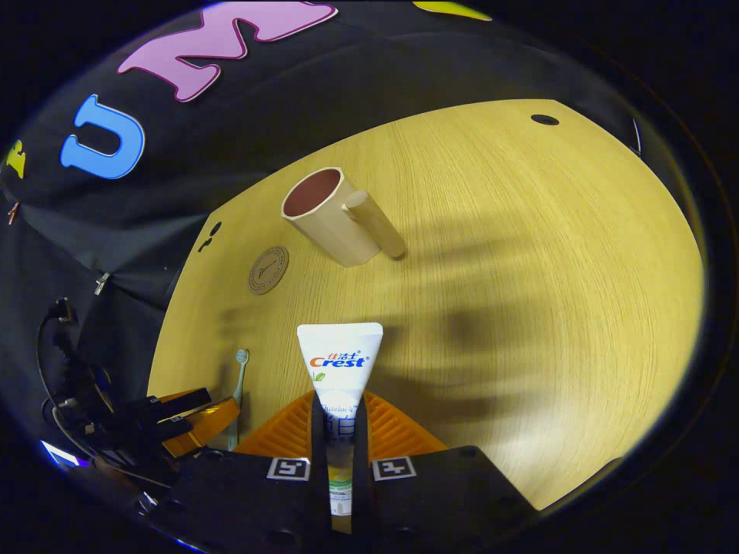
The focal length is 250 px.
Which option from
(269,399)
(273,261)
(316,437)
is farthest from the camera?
(273,261)

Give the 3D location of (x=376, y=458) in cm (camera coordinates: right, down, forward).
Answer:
(0.6, 7.9, 7.1)

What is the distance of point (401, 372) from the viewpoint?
0.18 meters

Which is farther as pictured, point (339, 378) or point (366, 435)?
point (339, 378)

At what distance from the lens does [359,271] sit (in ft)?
0.86

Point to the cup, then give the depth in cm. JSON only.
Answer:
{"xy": [329, 215], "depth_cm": 20.3}

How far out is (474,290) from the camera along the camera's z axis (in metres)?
0.19

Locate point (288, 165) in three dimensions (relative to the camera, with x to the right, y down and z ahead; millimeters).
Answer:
(-197, -329, 550)

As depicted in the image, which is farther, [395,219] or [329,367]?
[395,219]

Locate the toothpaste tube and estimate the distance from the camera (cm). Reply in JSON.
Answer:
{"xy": [338, 362], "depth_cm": 11.4}

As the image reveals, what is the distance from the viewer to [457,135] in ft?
1.03

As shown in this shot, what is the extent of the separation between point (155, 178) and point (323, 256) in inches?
24.01

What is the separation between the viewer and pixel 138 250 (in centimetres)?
63.3

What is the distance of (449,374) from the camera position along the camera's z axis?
167 millimetres

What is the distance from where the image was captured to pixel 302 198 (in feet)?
0.81

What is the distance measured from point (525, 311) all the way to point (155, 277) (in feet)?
3.73

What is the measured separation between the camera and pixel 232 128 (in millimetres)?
384

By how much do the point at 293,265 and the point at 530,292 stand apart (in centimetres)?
28.2

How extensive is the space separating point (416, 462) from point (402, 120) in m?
0.57
